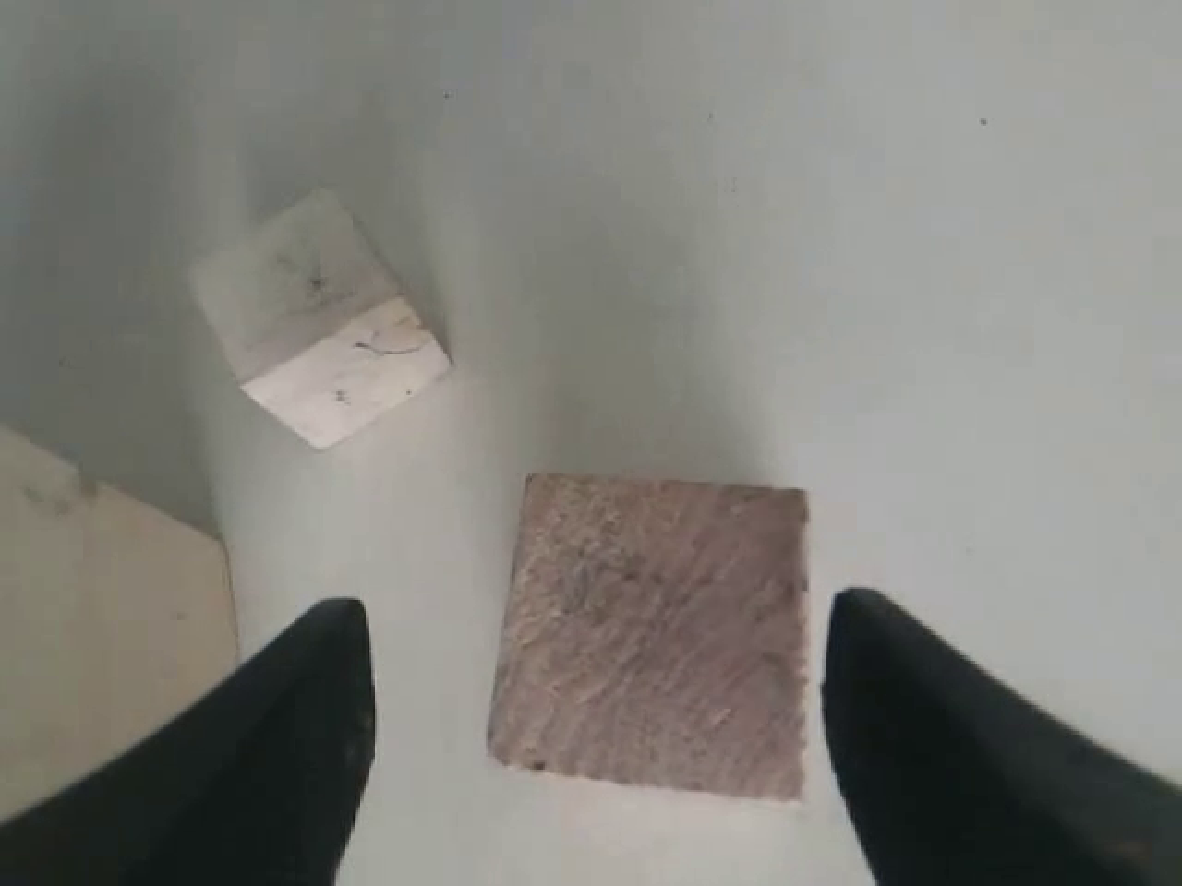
how wide is the small wood cube seen at (325, 342), more than 68 millimetres? Reply YES or NO. Answer: NO
